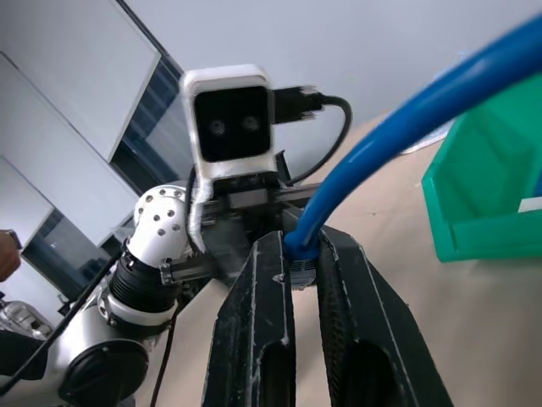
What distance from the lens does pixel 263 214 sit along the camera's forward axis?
0.177 m

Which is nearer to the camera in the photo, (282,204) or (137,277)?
(282,204)

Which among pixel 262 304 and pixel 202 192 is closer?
pixel 262 304

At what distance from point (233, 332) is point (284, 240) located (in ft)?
0.105

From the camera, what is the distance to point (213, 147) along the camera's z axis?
0.584 ft

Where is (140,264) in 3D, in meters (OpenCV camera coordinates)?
(-0.100, 0.048, 0.265)

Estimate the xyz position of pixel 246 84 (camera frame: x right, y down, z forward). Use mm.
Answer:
(-10, -59, 166)

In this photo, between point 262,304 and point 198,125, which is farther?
point 198,125

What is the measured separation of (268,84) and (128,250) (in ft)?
0.592

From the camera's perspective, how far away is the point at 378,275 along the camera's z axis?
7.0 centimetres

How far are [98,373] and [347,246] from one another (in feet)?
0.899

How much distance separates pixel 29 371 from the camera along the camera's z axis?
0.257 meters

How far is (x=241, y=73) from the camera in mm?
168

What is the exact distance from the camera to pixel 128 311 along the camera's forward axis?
0.273 m

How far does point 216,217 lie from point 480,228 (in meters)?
0.175

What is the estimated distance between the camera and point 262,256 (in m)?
0.077

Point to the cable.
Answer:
(398,127)

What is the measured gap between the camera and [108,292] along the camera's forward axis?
27.7 cm
